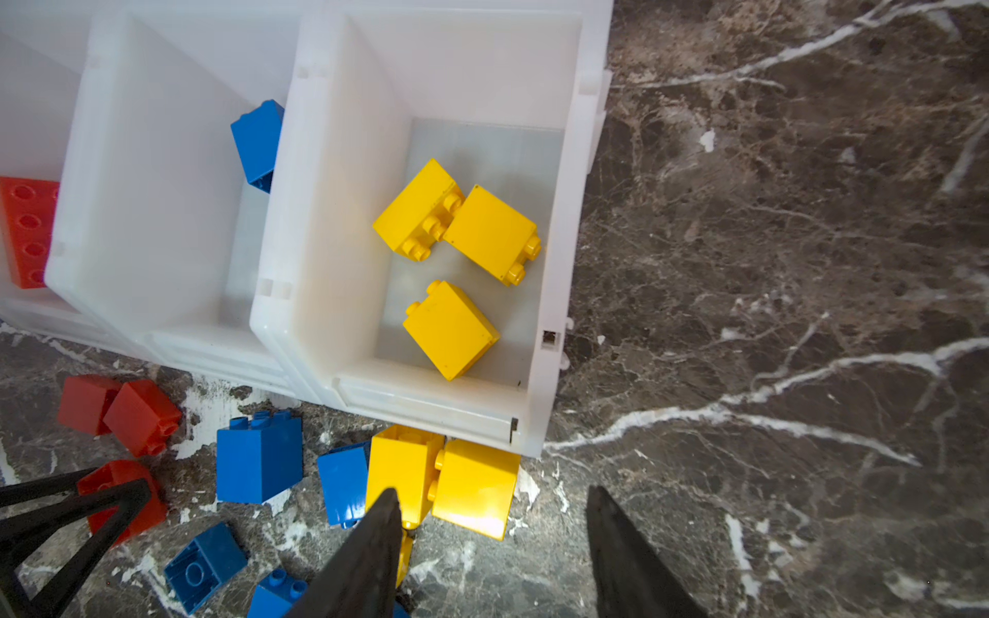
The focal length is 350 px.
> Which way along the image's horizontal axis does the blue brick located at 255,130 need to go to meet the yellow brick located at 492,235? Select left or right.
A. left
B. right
B
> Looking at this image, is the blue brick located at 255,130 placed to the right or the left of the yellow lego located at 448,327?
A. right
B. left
B
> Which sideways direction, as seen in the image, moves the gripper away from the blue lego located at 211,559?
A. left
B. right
B
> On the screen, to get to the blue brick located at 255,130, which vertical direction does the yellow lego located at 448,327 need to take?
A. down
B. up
B
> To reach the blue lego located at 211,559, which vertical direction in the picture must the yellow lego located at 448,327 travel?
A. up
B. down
B
